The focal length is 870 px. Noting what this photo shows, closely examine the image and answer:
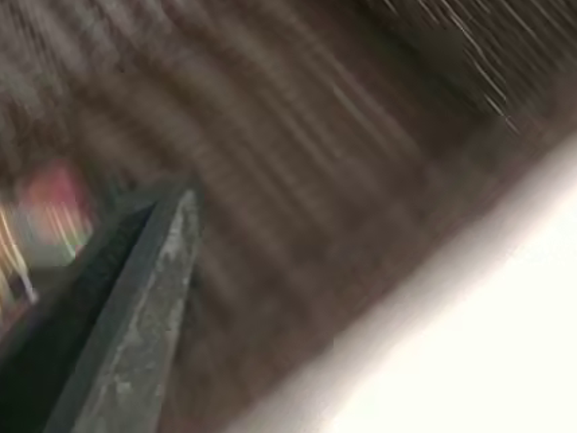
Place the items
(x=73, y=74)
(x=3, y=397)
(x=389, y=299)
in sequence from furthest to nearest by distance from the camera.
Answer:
1. (x=73, y=74)
2. (x=389, y=299)
3. (x=3, y=397)

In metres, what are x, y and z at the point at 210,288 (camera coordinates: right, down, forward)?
(-0.027, 0.026, 0.320)

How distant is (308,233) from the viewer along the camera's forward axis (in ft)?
1.049

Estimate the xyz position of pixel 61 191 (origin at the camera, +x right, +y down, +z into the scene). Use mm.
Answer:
(-85, -10, 345)

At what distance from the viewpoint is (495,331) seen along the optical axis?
0.987 ft

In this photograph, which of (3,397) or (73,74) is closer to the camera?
(3,397)

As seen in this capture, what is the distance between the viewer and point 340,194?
1.055 ft

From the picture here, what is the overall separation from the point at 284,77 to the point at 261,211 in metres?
0.056

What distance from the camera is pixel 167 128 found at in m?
0.345

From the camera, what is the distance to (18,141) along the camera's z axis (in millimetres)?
356

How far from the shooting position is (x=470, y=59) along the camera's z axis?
0.999ft

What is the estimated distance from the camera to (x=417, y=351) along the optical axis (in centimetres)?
30.5

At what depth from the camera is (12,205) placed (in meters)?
0.346

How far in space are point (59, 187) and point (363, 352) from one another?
0.133 meters

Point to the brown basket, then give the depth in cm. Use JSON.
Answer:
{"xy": [205, 80], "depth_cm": 34.9}

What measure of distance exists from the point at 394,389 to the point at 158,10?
17.7 centimetres

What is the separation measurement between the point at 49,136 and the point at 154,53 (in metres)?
0.052
